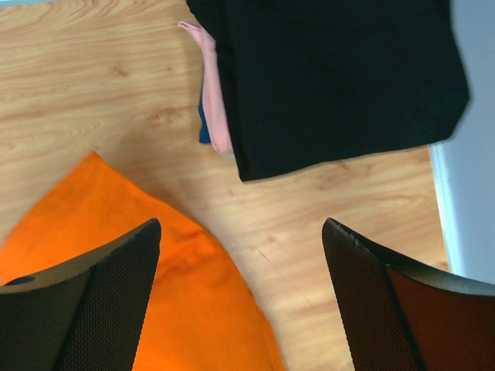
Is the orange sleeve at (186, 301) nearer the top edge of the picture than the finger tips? no
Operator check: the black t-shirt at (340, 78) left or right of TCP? right
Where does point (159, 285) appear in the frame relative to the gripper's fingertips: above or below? below
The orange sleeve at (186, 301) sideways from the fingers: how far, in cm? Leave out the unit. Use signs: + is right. -7.2
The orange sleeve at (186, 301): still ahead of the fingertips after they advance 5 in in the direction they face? no
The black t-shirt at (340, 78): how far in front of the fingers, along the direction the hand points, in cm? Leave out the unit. 17.1
